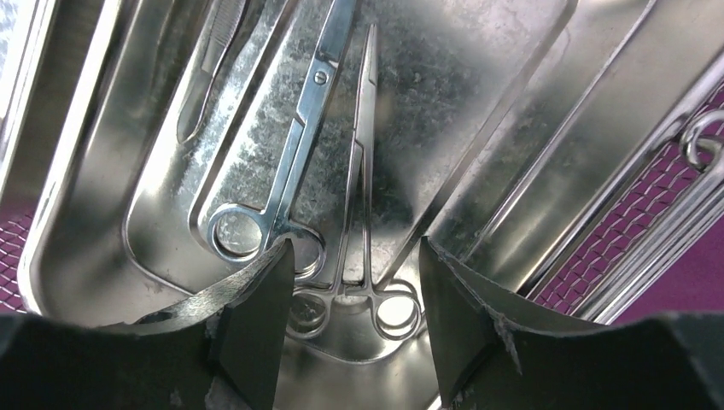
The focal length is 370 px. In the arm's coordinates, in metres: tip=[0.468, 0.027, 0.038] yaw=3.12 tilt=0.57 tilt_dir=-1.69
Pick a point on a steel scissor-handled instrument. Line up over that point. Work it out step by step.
Steel scissor-handled instrument: pixel (320, 294)
Where the gripper would land: (354, 231)
Error right in the picture ≈ -0.016 m
Error up in the picture ≈ -0.032 m
Picture right, in the arm's axes = (cos(yaw), sin(yaw)) = (cos(3.12), sin(3.12)) = (-1.000, 0.022)
Picture up, in the arm's axes = (-sin(yaw), cos(yaw)) = (-0.022, -1.000)
Move = error right × picture right + error up × picture up = -0.016 × (-1.000, 0.022) + (-0.032) × (-0.022, -1.000) = (0.017, 0.032) m
Goal = tip + move = (0.468, 0.027) + (0.017, 0.032) = (0.485, 0.059) m
Distance to move = √(0.017² + 0.032²) = 0.036 m
Lined up already (within 0.02 m)? 0.036 ≥ 0.02, so no
